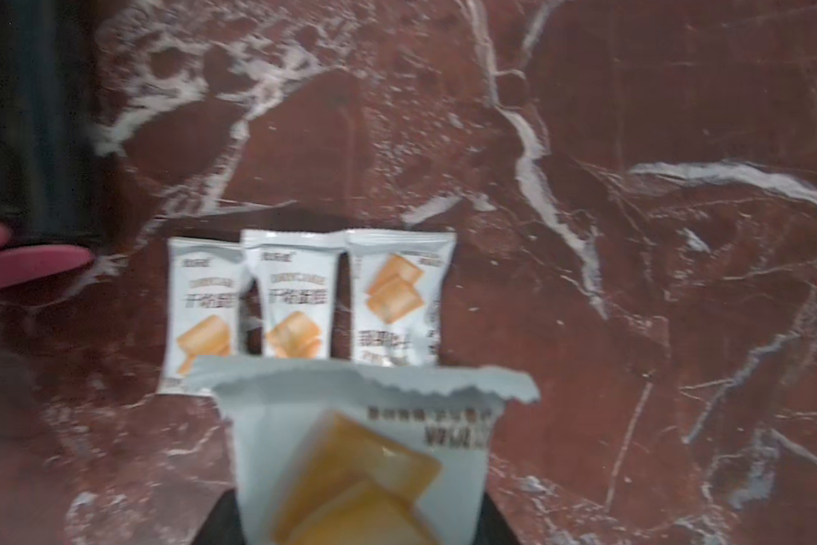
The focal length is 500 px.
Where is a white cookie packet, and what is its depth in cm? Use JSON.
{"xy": [207, 265], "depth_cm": 26.1}
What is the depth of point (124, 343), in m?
0.28
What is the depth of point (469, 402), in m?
0.08
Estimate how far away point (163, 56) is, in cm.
31.1
